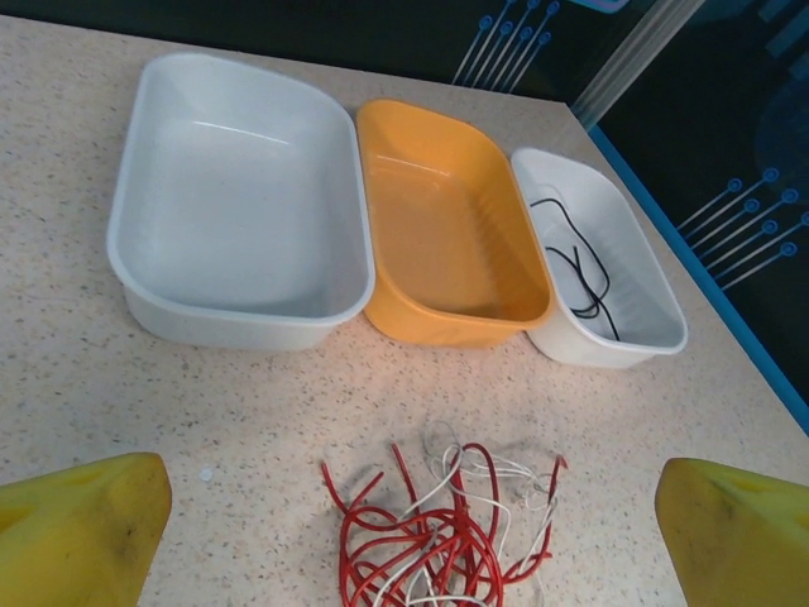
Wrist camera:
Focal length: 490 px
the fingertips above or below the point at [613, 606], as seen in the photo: above
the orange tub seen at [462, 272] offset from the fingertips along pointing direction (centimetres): 37
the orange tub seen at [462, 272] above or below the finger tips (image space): above
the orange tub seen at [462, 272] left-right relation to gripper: right
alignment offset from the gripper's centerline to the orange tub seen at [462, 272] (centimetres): 5 right / 12 down
